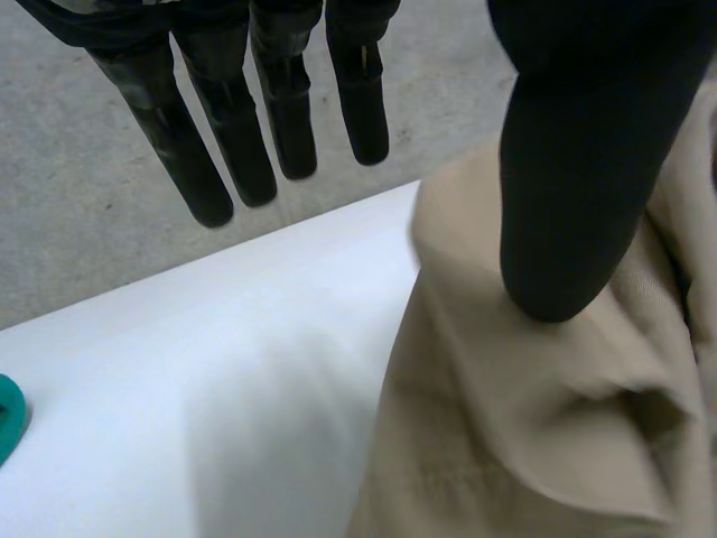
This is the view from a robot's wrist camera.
Quick one: depth of the spot at pixel (139,420)?
About 277 mm
What distance separates the spot at pixel (355,302) from the camera?
About 356 mm
how far apart the spot at pixel (447,45) and the spot at pixel (355,302)
About 500 mm
